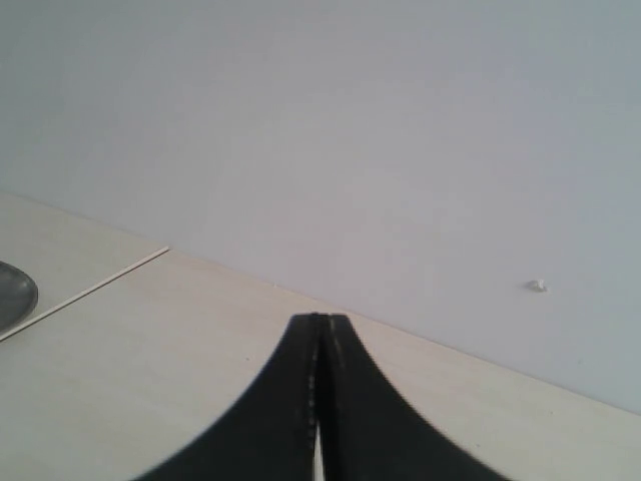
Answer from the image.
**Question:** Need depth of the point at (x=597, y=306) from the camera. I need it in cm. No need to be exact.
**Answer:** Estimated at 62 centimetres.

**Question:** If I drew a straight line from the wall at (x=402, y=150) to the point at (x=600, y=365), how long would it be? I need it in cm. No need to be exact.
**Answer:** 37 centimetres or so.

**Question:** What depth would a depth sensor at the camera report for the wall at (x=402, y=150)? I need it in cm. No need to be exact.
**Answer:** It's roughly 62 centimetres from the lens.

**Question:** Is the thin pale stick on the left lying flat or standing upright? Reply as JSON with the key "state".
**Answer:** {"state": "lying flat"}

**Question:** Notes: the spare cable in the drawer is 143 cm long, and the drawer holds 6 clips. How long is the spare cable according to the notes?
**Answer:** 143 cm

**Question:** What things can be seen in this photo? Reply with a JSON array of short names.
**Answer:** ["wall", "light tabletop", "thin pale stick", "round grey metal-looking object", "black gripper", "small whitish thing on the wall"]

**Question:** Depth to the point at (x=600, y=365), please. I need it in cm. No need to be exact.
**Answer:** I'd say 64 centimetres.

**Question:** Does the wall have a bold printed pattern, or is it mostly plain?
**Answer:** The wall is mostly plain, with no bold printed pattern.

